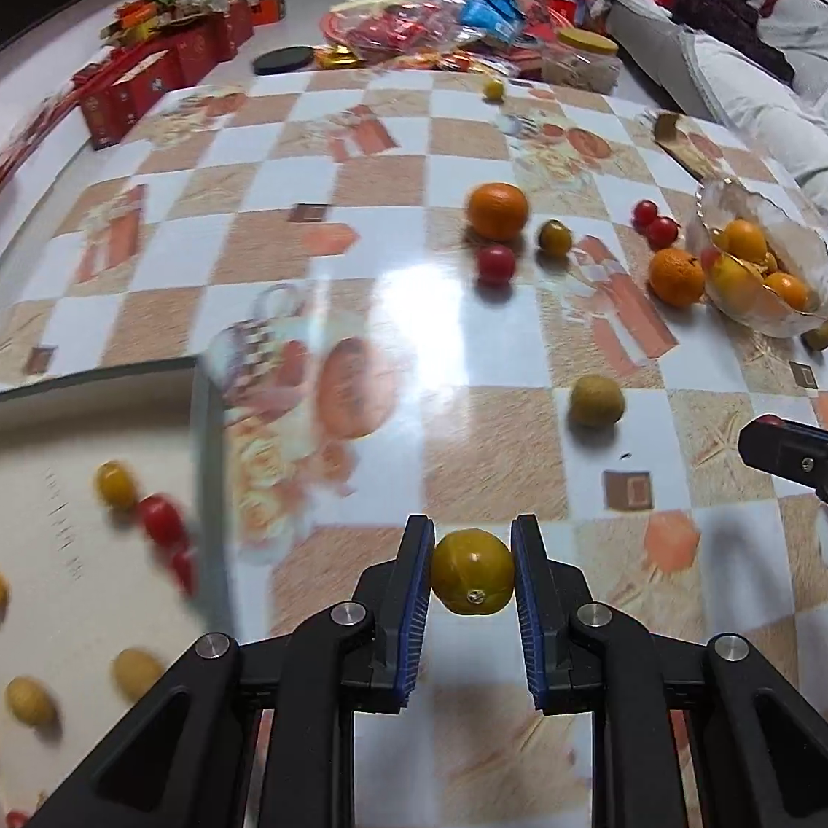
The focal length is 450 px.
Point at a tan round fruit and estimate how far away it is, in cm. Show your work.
Location: (595, 401)
Endpoints: (597, 375), (597, 428)
Apparent size = 428 - 375 = 53 px
True size ≈ 2.4 cm
Distance = focal length * true size / apparent size = 450 * 2.4 / 53 = 20.4 cm
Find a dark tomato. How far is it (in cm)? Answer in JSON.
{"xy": [554, 237], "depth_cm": 24.5}
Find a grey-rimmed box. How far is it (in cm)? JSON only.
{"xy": [199, 469], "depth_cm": 14.7}
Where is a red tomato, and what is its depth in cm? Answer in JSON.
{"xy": [495, 264], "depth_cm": 22.9}
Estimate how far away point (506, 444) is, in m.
0.202
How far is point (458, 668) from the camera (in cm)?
15.6
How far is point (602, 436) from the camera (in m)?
0.210
